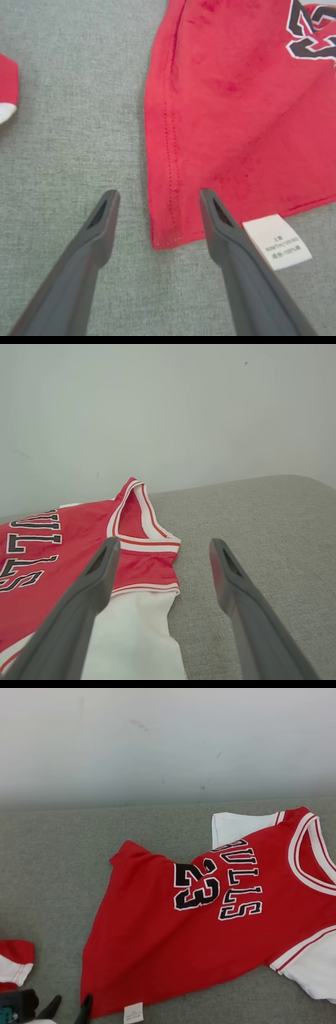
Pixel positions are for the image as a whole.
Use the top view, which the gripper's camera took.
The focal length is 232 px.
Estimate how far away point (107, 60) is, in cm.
15.8
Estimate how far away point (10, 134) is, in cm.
12.1
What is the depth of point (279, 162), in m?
0.160
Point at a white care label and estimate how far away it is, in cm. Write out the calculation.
Pixel: (276, 241)
Endpoints: (262, 218), (293, 265)
Span in pixels = √((293 - 262)² + (265 - 218)²) = 56 px
Physical span ≈ 2.9 cm
Depth = focal length · physical span / span in pixels = 232 · 2.9 / 56 = 12.0 cm
